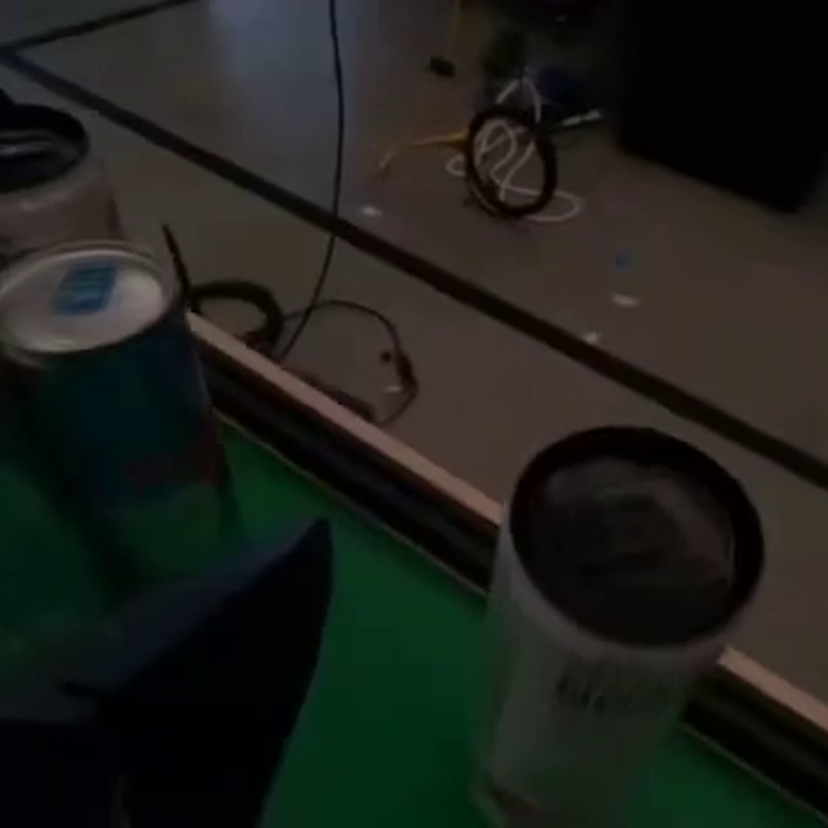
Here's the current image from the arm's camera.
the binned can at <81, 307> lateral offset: Left: 14 centimetres
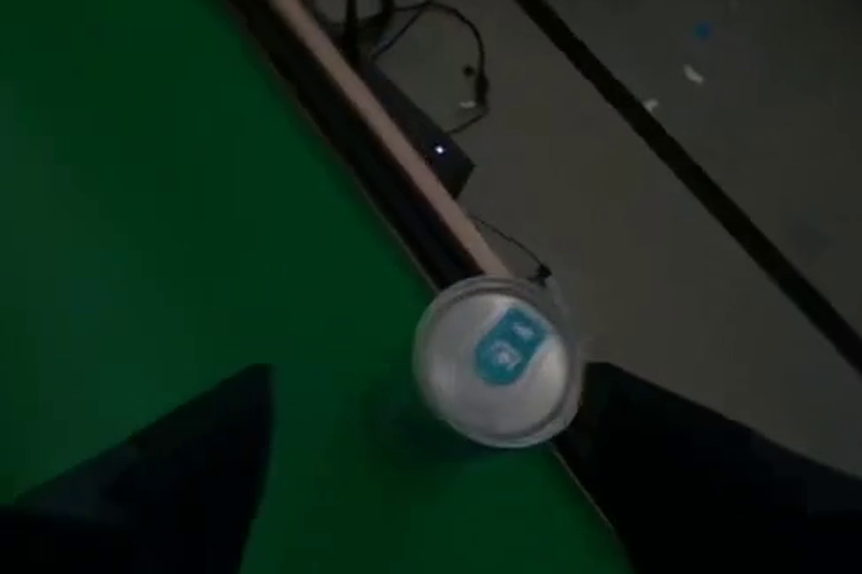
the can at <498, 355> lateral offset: Right: 3 centimetres
